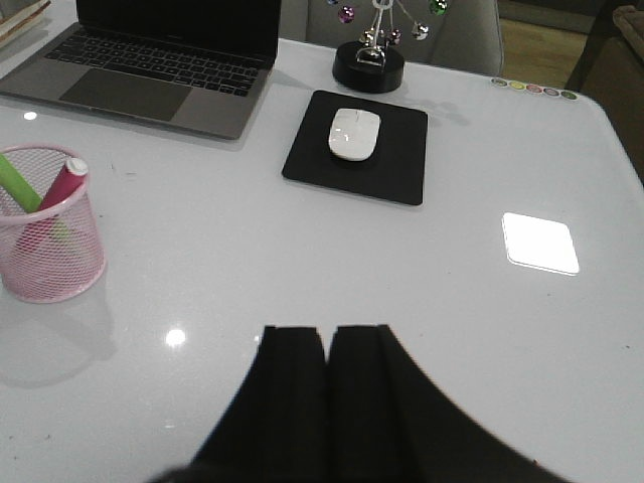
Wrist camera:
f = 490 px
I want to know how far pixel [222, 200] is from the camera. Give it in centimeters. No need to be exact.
52 centimeters or so.
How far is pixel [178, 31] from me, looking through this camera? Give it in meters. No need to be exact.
It's roughly 0.73 meters from the lens.
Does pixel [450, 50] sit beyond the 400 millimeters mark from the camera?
Yes
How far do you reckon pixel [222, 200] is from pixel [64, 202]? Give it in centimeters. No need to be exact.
They're about 18 centimeters apart.
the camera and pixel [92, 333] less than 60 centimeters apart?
Yes
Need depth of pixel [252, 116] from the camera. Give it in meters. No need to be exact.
Somewhere near 0.64 meters.
